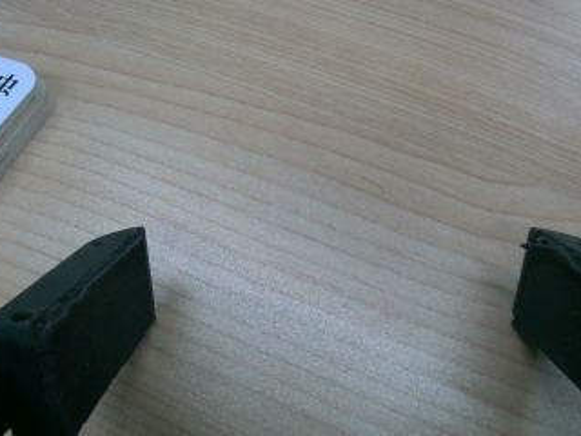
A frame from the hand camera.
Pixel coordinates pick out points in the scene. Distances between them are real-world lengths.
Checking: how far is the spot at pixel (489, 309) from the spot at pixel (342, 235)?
Roughly 4.1 cm.
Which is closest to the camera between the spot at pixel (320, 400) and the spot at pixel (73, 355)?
The spot at pixel (73, 355) is nearer the lens.
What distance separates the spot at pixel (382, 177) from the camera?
About 11.5 cm.
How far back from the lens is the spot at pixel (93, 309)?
I'd say 6.5 cm.
